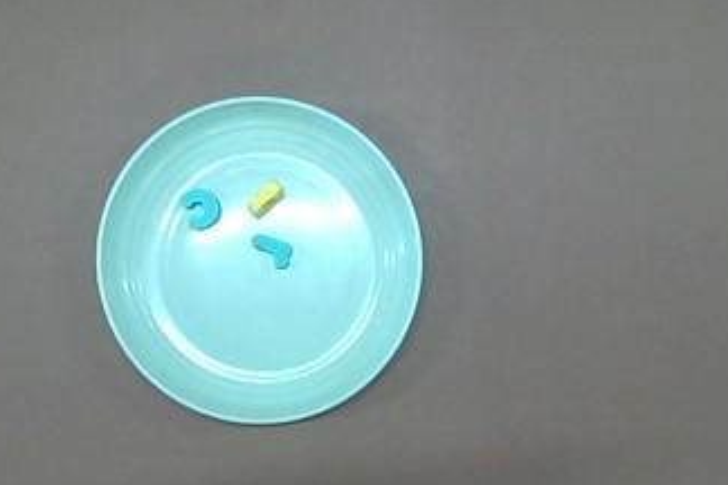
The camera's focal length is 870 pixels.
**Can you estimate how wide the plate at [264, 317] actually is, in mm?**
Approximately 198 mm

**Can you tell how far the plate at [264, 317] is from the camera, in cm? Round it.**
Approximately 55 cm

